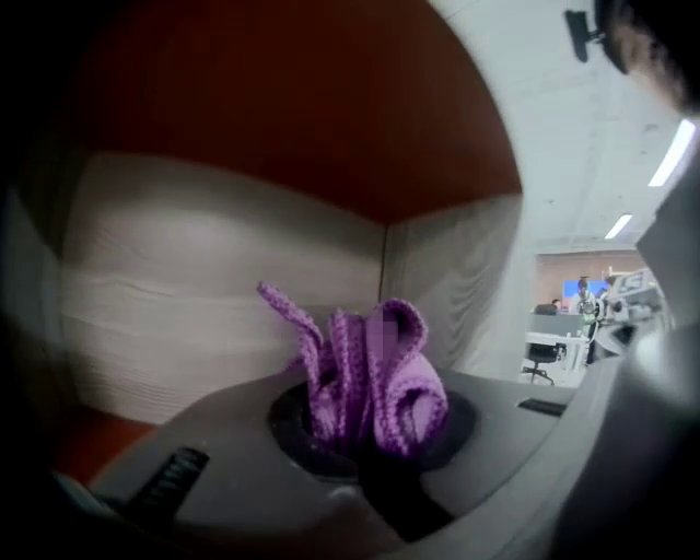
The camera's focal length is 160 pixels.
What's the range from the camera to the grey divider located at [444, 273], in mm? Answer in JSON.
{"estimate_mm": 121}

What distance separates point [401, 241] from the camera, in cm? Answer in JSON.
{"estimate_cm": 16.1}

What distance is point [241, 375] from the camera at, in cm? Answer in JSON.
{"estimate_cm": 9.5}

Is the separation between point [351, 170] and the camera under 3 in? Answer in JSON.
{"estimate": false}

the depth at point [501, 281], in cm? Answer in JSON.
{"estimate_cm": 8.6}

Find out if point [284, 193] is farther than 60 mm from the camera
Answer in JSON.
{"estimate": true}

